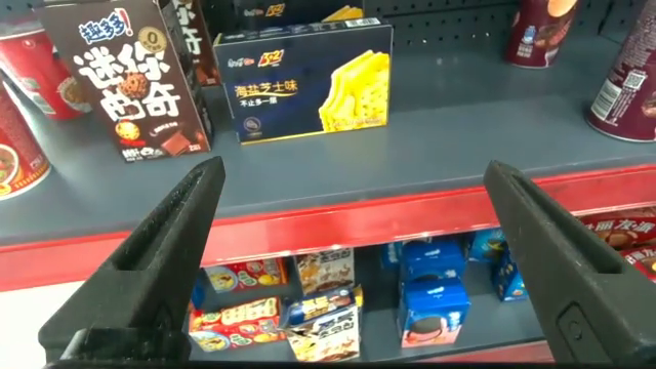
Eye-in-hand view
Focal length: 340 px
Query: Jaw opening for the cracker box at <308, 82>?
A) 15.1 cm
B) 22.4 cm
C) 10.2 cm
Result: C) 10.2 cm
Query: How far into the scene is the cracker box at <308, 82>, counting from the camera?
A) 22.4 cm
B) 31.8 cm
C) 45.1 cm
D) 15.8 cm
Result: B) 31.8 cm
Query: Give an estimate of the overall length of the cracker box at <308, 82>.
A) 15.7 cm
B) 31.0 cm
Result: A) 15.7 cm
